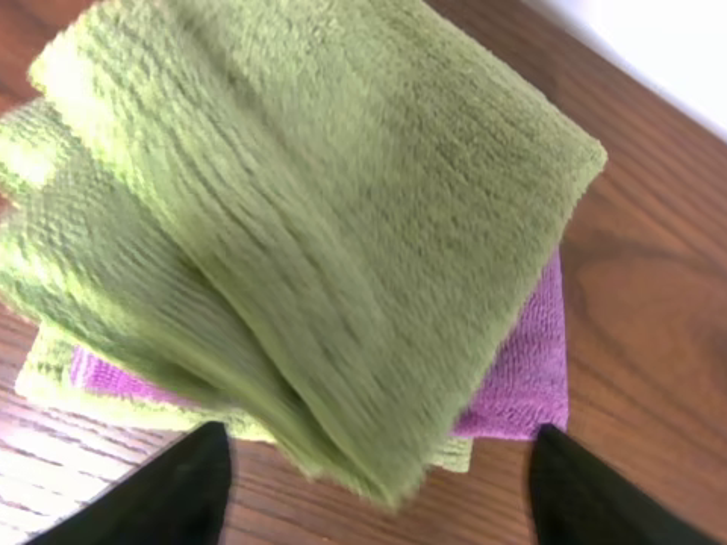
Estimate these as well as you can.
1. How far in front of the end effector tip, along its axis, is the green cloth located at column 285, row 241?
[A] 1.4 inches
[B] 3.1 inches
[A] 1.4 inches
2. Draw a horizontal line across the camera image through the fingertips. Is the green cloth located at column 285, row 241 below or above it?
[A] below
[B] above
[B] above
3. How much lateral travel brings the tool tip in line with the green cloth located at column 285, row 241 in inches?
0.8 inches to the left
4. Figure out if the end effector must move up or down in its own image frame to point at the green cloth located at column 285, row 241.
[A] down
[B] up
[B] up
